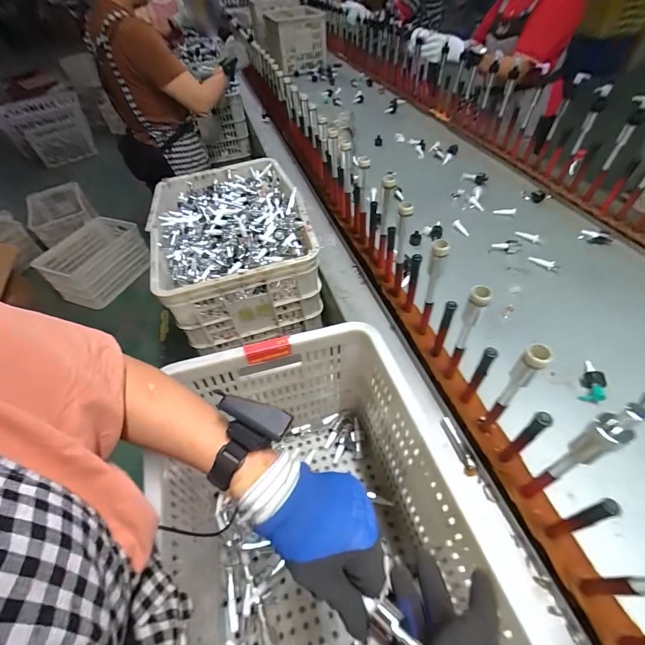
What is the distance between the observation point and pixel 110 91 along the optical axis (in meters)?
1.234

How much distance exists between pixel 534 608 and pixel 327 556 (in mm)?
332

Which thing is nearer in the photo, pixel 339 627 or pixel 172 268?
pixel 339 627

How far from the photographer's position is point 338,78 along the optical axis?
1785 millimetres

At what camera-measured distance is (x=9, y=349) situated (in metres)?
0.210

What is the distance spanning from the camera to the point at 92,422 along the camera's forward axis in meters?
0.254

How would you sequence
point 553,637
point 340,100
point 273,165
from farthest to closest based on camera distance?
point 340,100 → point 273,165 → point 553,637

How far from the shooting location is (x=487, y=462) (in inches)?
19.81

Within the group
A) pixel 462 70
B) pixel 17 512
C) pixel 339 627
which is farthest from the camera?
pixel 462 70

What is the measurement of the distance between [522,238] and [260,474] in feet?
2.872

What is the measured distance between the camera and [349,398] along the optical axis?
2.323 feet

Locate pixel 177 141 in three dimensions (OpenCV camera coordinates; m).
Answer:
(-0.575, -0.717, 1.301)

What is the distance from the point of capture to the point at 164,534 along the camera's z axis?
1.200 ft

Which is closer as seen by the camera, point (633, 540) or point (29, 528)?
point (29, 528)

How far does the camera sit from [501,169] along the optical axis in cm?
109.6

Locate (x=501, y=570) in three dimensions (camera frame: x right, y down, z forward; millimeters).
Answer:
(240, 333, 442)

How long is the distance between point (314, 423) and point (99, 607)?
57.5 cm

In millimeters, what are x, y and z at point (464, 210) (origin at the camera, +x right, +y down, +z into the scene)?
(414, -326, 960)

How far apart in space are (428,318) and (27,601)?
0.603 meters

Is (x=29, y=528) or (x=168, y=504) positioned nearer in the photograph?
(x=29, y=528)

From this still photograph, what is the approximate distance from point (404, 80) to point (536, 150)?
33.75 inches

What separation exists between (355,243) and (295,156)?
0.602 metres

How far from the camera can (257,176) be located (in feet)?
3.273
